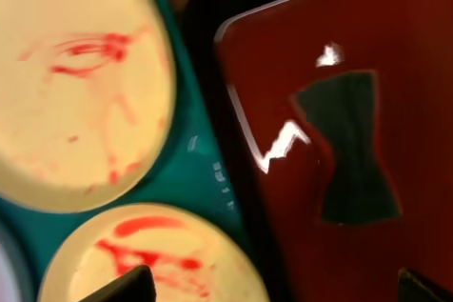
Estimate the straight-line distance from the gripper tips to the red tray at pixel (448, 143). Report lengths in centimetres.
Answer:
15.9 centimetres
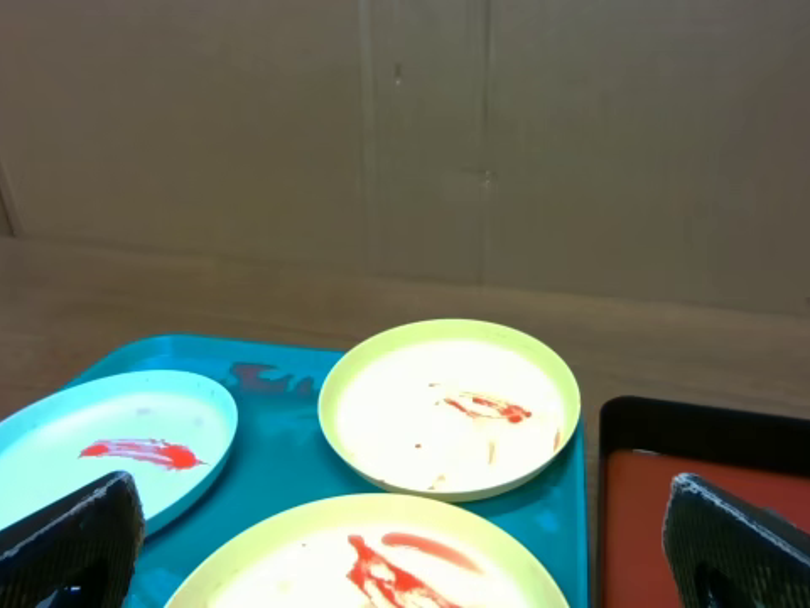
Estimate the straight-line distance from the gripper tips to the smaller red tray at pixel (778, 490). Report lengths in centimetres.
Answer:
34.1 centimetres
